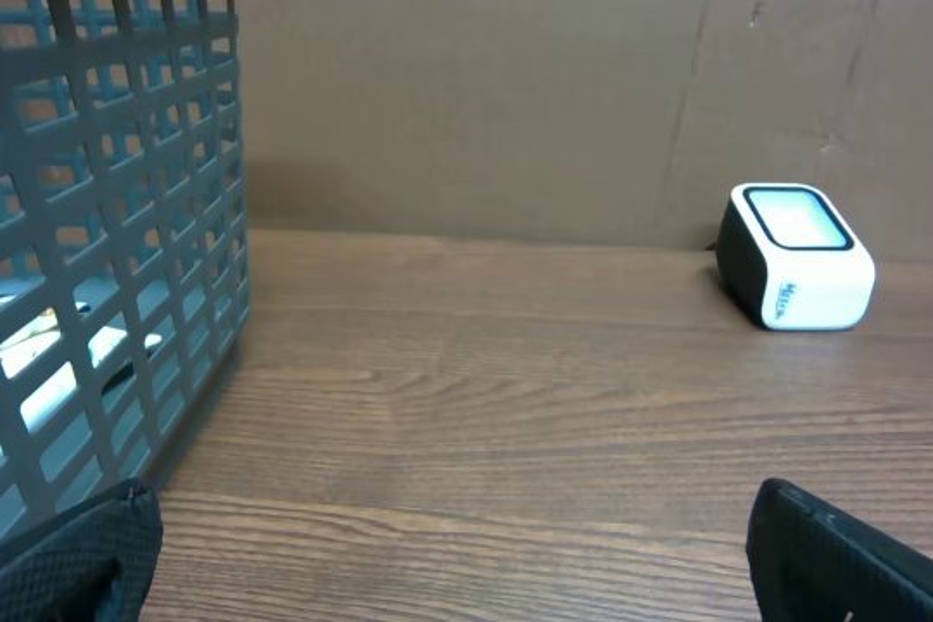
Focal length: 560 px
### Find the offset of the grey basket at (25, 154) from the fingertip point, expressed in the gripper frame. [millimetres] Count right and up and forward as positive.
(-121, 43, 93)

